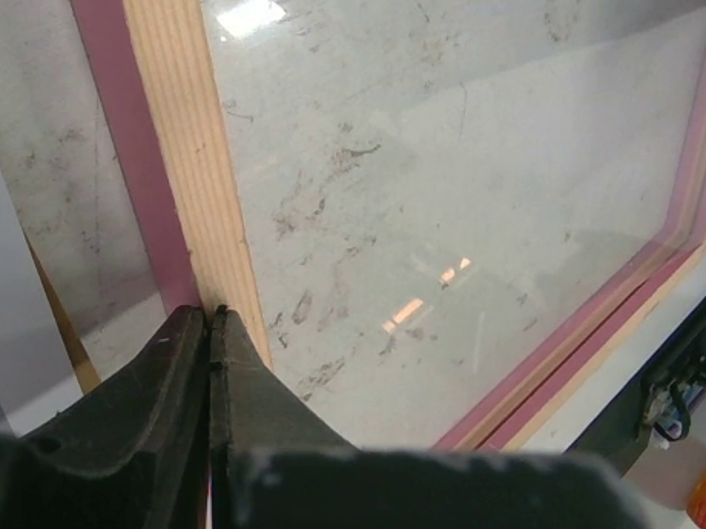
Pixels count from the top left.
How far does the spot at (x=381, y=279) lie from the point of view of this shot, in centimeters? Roughly 22.7 cm.
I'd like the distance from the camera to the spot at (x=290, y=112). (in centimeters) Roughly 16.7 cm.
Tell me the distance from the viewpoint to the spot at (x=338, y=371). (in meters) Roughly 0.230 m.
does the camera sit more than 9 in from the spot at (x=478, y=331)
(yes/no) Yes.
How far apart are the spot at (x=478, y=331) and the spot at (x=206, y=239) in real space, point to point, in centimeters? Roughly 18.3 cm.
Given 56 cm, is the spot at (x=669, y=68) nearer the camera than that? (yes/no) Yes.
